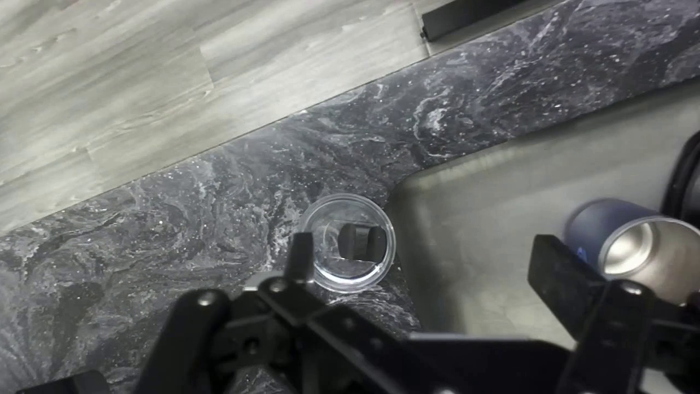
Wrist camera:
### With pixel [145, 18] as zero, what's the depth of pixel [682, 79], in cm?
-97.3

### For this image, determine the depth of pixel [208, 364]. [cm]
8.7

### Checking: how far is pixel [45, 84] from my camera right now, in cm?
137.4

